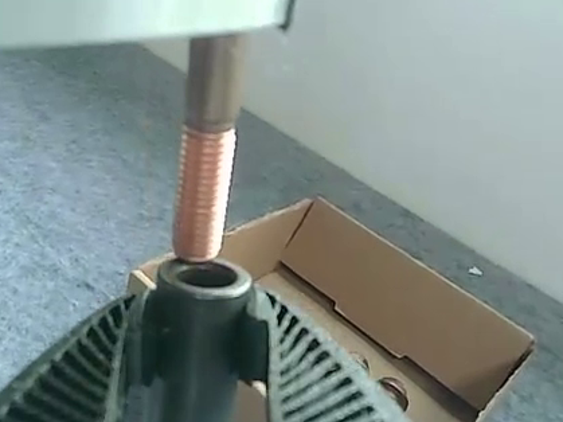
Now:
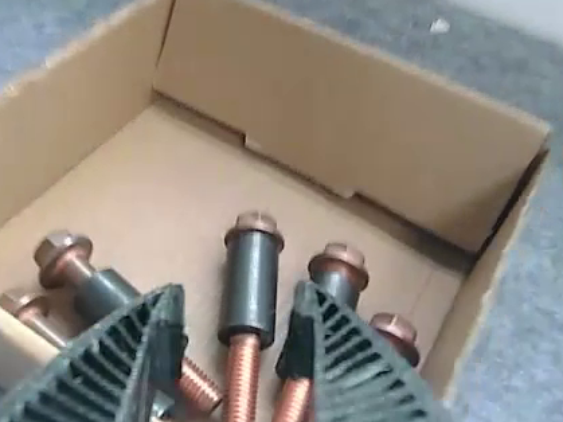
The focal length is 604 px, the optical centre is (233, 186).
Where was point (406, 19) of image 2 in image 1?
[452, 260]
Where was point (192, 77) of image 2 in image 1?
[308, 259]
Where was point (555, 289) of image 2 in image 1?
out of view
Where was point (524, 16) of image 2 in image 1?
[538, 279]
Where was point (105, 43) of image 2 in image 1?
[267, 225]
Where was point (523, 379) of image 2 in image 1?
out of view
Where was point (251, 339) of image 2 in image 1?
hidden
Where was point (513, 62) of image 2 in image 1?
[526, 307]
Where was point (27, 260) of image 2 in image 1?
hidden
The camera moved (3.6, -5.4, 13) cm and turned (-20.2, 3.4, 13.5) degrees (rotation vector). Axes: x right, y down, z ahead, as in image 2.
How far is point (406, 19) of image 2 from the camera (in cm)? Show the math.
Match in image 1: (452, 260)
Lens distortion: small
Without the rotation = (452, 260) rotated by (20.2, -3.4, -13.5) degrees = (405, -4)
Shift in y = -4 - 19 = -23 px
Pixels from centre = -4 - 186 = -190 px
Depth = (focal length * move down - pixels from centre * move ahead) / shift = (604 * (-5.4) - (-190) * 13) / (-23) = (-3261.6 - (-2470)) / (-23) = -791.6 / (-23) = 34.4 cm
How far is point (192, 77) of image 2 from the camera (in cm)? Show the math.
Match in image 1: (308, 259)
Lens distortion: small
Without the rotation = (308, 259) rotated by (20.2, -3.4, -13.5) degrees = (263, 29)
Shift in x = 263 - 192 = 71 px
Pixels from centre = 263 - 233 = 30 px
Depth = (focal length * move right - pixels from centre * move ahead) / shift = (604 * 3.6 - 30 * 13) / 71 = (2174.4 - 390) / 71 = 1784.4 / 71 = 25.1 cm
